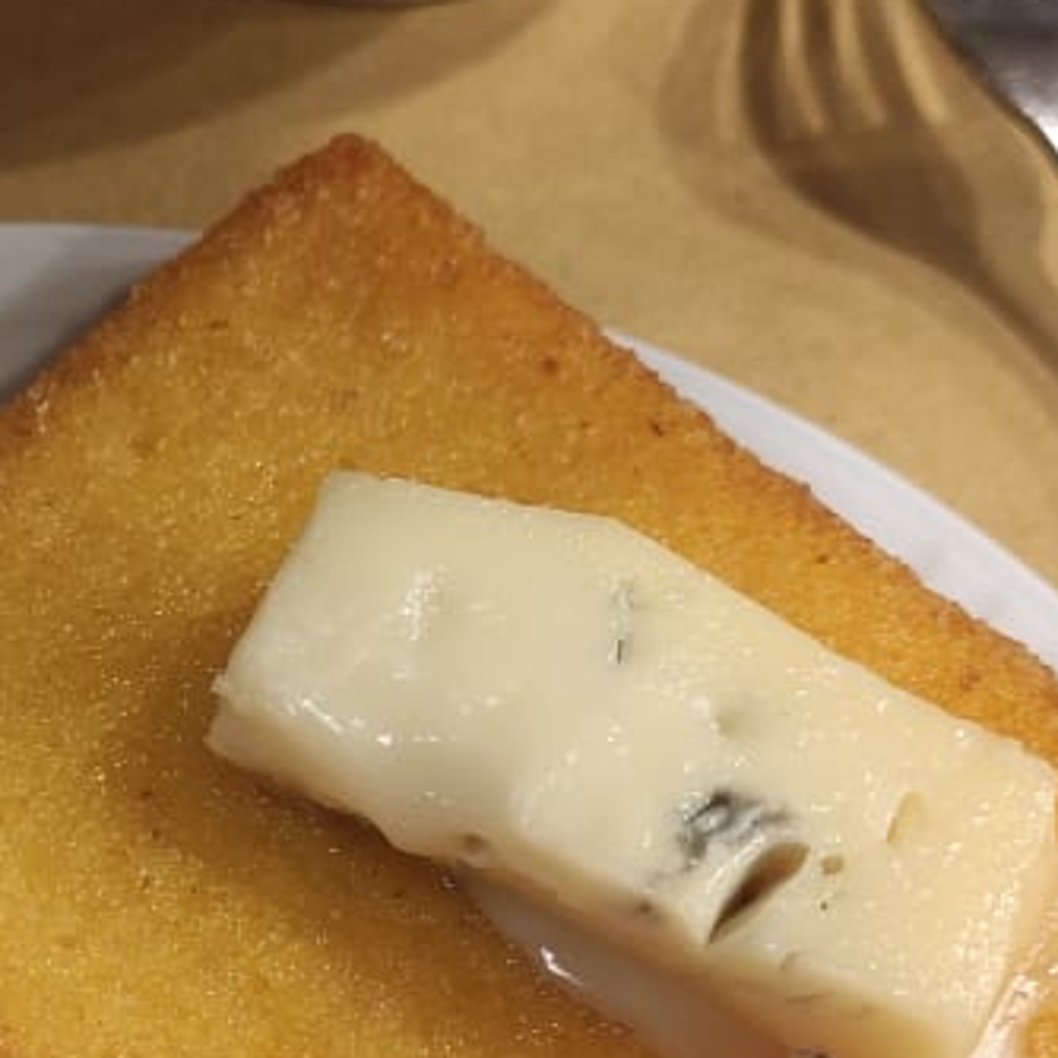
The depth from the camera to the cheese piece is 29 cm.
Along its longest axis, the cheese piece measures 7 cm.
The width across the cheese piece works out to 4 cm.
